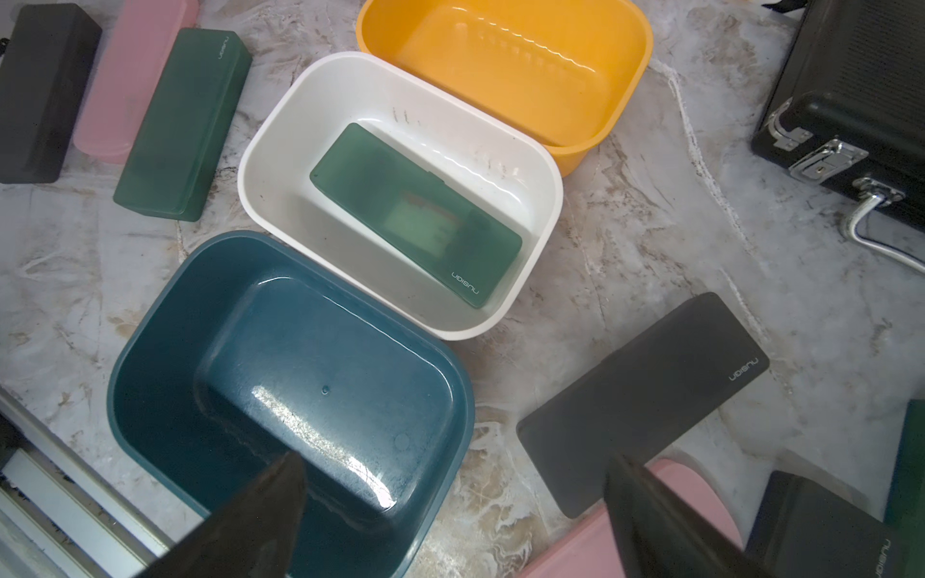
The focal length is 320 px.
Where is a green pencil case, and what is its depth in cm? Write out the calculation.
Position in the image: (165, 183)
Opposite edges: (153, 216), (217, 30)
Size in the image = √((217 − 153)² + (216 − 30)²) = 197 px
Real size ≈ 19.9 cm
Distance = focal length × real size ÷ size in the image = 320 × 19.9 ÷ 197 = 32.3 cm
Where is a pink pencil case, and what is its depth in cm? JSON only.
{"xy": [149, 22], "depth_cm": 36.4}
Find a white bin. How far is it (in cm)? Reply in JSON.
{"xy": [486, 159], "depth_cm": 29.4}
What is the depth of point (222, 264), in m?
0.262
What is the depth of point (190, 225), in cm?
32.5
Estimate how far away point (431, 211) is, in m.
0.288
